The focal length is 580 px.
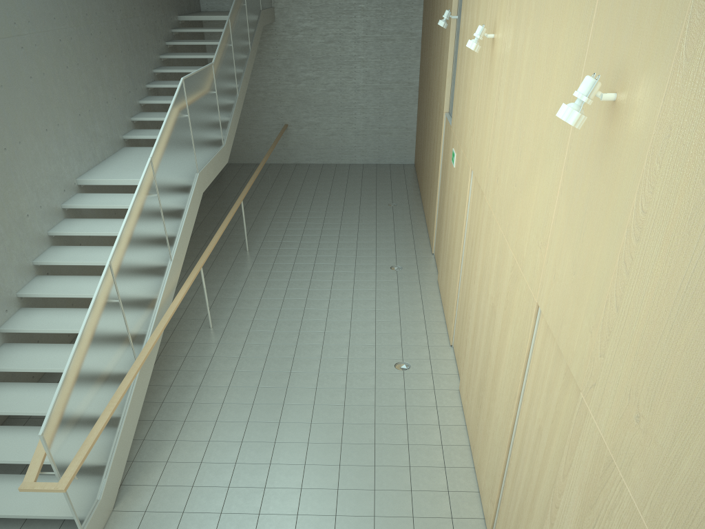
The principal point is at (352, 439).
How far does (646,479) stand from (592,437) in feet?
1.70

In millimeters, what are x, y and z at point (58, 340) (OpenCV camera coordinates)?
(-3509, -1183, 6990)

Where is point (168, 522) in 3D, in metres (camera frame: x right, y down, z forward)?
(-1.53, 0.69, 4.85)

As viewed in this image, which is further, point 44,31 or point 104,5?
point 104,5

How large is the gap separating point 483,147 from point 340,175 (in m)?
8.94

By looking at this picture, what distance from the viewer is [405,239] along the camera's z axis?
10067 mm

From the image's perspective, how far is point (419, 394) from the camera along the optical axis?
632cm

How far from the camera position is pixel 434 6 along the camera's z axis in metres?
9.80

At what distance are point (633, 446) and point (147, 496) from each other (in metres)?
4.11

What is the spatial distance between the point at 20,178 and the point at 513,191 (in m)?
5.19

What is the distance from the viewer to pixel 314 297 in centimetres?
824

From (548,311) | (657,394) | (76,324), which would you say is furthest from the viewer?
(76,324)

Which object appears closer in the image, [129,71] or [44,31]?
[44,31]

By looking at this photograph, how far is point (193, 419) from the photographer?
5.98m

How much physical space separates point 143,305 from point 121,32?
18.7ft

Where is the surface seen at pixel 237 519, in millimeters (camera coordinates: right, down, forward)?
(-960, 666, 4870)

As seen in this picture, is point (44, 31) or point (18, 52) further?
point (44, 31)

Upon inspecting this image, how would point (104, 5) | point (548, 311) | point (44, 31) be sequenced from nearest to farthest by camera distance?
point (548, 311) < point (44, 31) < point (104, 5)

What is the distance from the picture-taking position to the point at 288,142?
1394cm

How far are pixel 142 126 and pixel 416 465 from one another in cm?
772

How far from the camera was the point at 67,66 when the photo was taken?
7.09 m

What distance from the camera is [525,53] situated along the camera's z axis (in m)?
3.78

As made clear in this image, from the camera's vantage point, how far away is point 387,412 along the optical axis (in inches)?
238
